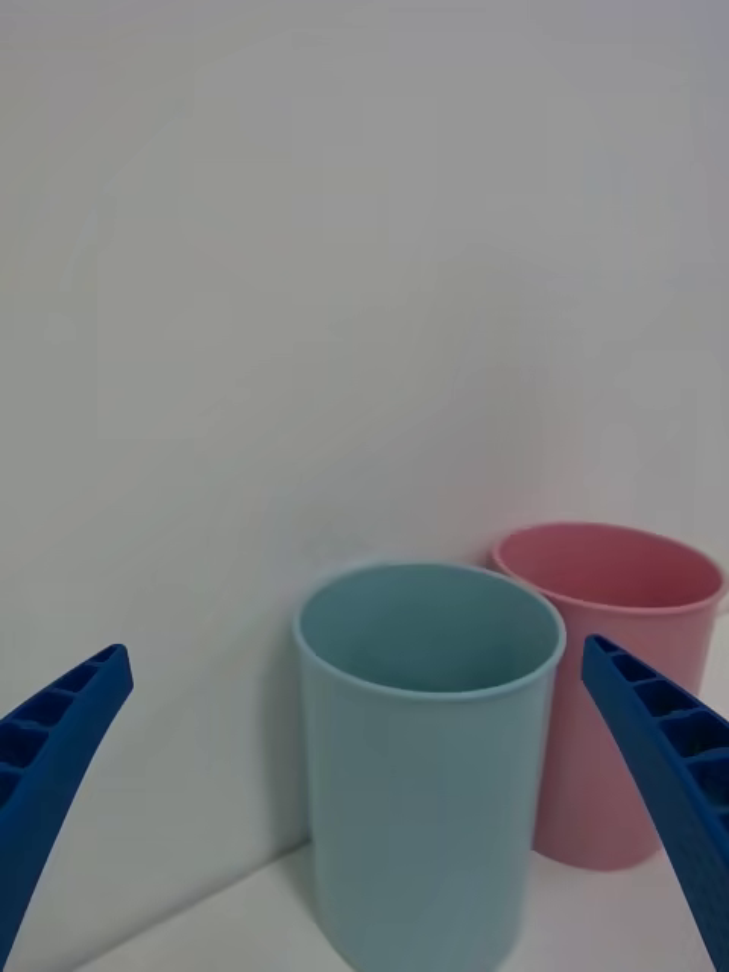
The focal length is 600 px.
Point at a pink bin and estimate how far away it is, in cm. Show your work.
Pixel: (621, 585)
Opposite edges: (536, 849), (619, 527)
Apparent size = √((619 − 536)² + (849 − 527)²) = 333 px
Real size ≈ 26.8 cm
Distance = focal length × real size / apparent size = 600 × 26.8 / 333 = 48.3 cm
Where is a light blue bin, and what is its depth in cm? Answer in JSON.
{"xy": [426, 723], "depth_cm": 30.1}
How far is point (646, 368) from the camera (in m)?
0.585
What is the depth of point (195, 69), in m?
0.314
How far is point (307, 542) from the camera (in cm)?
41.4
